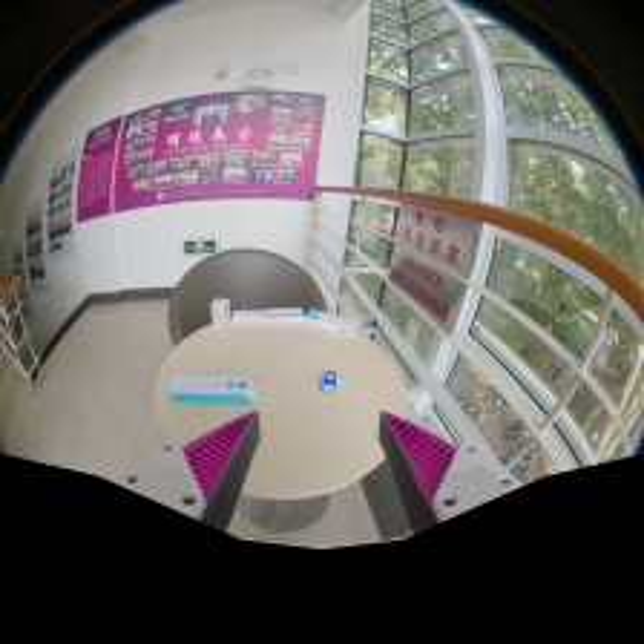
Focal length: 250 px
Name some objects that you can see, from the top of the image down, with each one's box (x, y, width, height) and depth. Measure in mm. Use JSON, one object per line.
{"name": "purple poster board", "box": [115, 92, 210, 121], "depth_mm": 1812}
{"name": "gray round chair", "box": [170, 250, 155, 95], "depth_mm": 1321}
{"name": "white box", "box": [210, 299, 20, 29], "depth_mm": 685}
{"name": "white box", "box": [267, 308, 38, 14], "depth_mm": 773}
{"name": "white box", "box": [310, 313, 49, 23], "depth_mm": 760}
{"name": "small blue object", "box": [319, 371, 17, 20], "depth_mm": 534}
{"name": "white power strip", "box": [167, 374, 89, 31], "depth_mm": 445}

